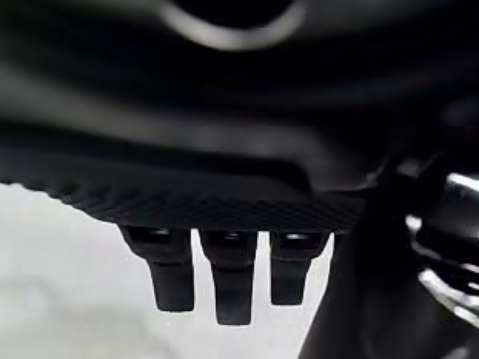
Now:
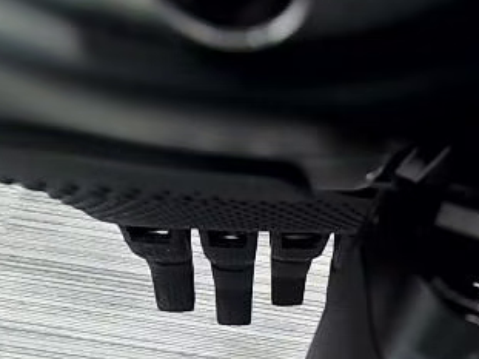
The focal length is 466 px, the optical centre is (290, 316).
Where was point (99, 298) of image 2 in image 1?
hidden
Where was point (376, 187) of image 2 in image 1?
on the gripper
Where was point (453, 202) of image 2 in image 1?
on the gripper
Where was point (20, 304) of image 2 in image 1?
out of view
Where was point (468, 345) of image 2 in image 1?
on the gripper
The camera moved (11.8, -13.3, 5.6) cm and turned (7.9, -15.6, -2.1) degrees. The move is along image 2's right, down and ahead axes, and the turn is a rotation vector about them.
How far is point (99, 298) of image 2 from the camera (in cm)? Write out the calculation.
In image 1: hidden, so can't triangulate
Depth by eye: about 63.6 cm
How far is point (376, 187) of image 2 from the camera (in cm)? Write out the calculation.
In image 1: it moves with the camera, so can't triangulate
Depth by eye: about 7.0 cm
